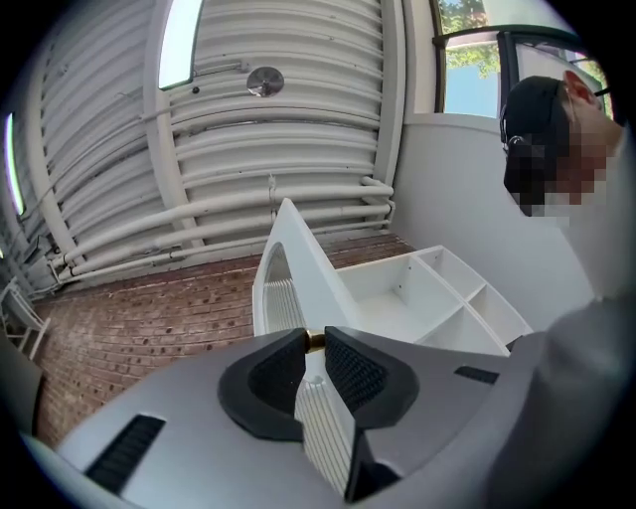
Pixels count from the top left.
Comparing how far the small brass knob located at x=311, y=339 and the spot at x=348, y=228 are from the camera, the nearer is the small brass knob located at x=311, y=339.
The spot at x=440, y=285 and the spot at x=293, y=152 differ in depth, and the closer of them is the spot at x=440, y=285.
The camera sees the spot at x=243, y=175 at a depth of 107.9 centimetres.
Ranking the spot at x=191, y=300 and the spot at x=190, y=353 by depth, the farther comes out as the spot at x=191, y=300.
